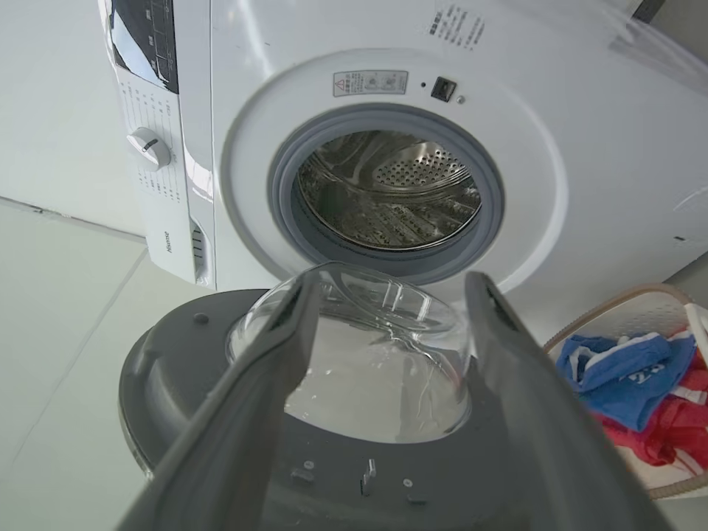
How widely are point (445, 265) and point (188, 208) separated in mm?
412

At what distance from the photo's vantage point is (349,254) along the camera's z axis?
66.5 cm

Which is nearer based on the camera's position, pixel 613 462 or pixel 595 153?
pixel 613 462

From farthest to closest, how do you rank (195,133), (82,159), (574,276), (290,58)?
1. (82,159)
2. (574,276)
3. (195,133)
4. (290,58)

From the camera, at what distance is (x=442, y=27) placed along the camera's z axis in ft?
1.049

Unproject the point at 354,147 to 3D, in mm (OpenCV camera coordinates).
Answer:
(0, -263, 815)

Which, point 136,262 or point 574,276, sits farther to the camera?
point 136,262

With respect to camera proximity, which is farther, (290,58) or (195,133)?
(195,133)

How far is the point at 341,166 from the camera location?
2.737 ft

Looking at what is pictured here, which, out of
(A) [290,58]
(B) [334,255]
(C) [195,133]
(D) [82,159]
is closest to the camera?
(A) [290,58]

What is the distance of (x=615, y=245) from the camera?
480mm

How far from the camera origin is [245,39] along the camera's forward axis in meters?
0.363

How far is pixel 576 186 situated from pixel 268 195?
0.410 m

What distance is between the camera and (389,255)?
67.9cm

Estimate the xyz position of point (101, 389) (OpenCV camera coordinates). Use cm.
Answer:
(-78.1, 38.3, 118.5)

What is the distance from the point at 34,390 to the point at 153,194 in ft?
3.344

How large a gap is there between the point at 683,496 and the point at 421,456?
0.352m

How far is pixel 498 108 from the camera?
1.252ft

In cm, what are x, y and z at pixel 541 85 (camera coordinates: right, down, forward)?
(18.4, -17.7, 34.0)

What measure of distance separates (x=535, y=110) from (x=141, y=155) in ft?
1.603

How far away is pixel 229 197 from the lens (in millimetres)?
543

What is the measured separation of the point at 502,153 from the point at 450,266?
224mm

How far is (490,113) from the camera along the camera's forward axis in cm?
38.9
